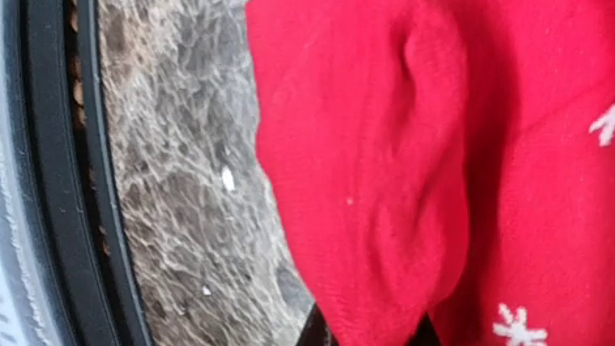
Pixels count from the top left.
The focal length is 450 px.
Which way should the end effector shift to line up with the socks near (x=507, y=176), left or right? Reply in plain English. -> The lateral correction needed for the socks near (x=507, y=176) is to the right.
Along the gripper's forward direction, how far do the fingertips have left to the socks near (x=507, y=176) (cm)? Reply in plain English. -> Counting only the direction the gripper points, the socks near (x=507, y=176) is ahead of the jaw tips by 1.0 centimeters.
